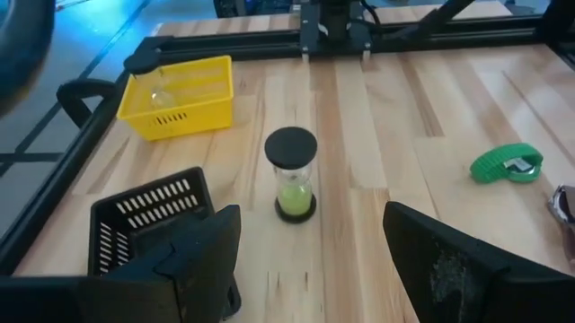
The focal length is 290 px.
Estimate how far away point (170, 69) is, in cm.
44.5
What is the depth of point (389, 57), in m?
0.506
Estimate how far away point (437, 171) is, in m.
0.343
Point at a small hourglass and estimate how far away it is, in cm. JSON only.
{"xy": [290, 147], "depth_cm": 25.3}
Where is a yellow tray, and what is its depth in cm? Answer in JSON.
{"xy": [199, 79], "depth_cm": 46.2}
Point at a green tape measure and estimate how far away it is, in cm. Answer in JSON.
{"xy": [512, 161], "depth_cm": 31.8}
